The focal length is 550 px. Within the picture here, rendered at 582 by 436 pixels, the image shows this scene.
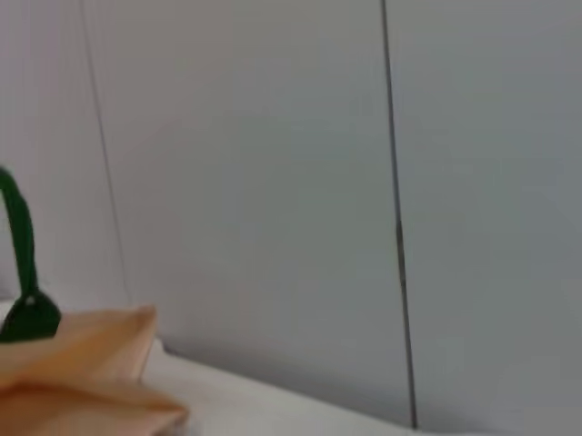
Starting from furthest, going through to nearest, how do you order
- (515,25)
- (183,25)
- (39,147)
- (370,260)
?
(39,147)
(183,25)
(370,260)
(515,25)

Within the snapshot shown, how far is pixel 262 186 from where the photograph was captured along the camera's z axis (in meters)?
0.501

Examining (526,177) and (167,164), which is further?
(167,164)

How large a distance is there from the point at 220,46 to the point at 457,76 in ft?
0.737

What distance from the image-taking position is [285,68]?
1.500ft

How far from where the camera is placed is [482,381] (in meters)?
0.406

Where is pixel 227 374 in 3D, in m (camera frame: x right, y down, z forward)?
(-0.070, 0.156, 0.556)

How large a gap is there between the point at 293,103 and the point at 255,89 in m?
0.045

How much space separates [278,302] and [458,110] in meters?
0.244

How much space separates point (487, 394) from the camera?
0.406 m

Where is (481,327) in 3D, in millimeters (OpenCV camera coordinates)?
(133, 78, 401)

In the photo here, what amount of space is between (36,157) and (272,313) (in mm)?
460

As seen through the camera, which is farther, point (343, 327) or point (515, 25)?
point (343, 327)

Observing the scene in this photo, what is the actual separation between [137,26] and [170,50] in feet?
0.195

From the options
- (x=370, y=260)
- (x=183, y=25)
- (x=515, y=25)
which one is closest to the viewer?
(x=515, y=25)

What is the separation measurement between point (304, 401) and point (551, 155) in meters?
0.287

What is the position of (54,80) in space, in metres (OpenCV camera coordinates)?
(-0.317, -0.182, 0.726)

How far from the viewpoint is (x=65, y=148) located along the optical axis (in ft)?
2.410

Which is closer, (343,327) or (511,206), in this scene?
(511,206)

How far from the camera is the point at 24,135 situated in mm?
794

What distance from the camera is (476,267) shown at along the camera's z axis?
0.397m

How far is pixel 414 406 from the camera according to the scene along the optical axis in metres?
0.448

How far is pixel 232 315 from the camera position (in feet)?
1.878
